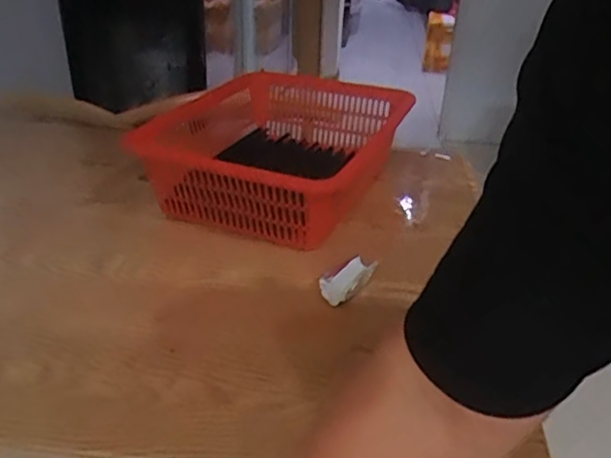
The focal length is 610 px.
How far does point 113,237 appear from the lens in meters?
0.79

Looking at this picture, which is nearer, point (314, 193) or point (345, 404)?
point (345, 404)

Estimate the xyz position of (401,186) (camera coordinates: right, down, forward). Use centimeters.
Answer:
(13.8, -6.1, 87.7)

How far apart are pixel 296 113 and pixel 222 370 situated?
564mm

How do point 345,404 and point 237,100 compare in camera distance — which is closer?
point 345,404

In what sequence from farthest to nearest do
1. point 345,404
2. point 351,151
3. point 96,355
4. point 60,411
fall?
point 351,151 → point 96,355 → point 60,411 → point 345,404

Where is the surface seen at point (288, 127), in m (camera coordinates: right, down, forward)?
(-0.028, -0.173, 1.047)

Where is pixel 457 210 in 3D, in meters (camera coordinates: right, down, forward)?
(0.230, -0.027, 0.930)

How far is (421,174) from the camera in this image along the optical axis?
2.956 feet

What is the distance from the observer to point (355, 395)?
34.6 centimetres

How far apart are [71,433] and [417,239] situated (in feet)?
1.76

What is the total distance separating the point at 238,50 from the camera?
267.6cm

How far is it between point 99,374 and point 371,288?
0.31m

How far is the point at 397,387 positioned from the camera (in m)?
0.33

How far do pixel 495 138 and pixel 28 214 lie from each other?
2.03 meters

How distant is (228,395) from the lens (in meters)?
0.56

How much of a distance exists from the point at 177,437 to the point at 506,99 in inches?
91.72

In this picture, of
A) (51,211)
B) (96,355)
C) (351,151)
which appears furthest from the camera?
(351,151)

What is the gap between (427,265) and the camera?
0.88 metres

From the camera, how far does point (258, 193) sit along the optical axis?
71.6 cm

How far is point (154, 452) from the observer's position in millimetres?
504

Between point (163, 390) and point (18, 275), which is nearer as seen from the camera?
point (163, 390)

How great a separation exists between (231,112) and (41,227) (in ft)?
1.17
